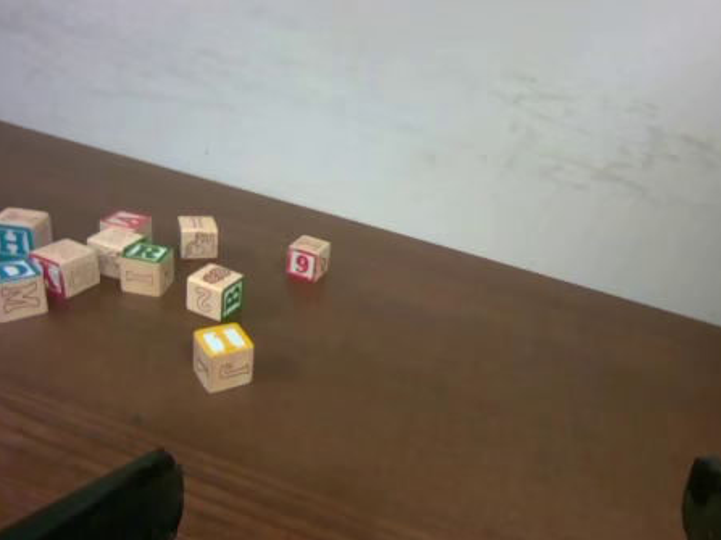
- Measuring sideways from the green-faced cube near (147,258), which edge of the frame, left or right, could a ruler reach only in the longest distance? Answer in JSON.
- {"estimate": "right"}
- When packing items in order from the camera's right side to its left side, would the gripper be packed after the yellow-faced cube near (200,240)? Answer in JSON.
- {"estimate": "no"}
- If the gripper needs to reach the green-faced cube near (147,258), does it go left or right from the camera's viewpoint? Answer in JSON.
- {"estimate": "left"}
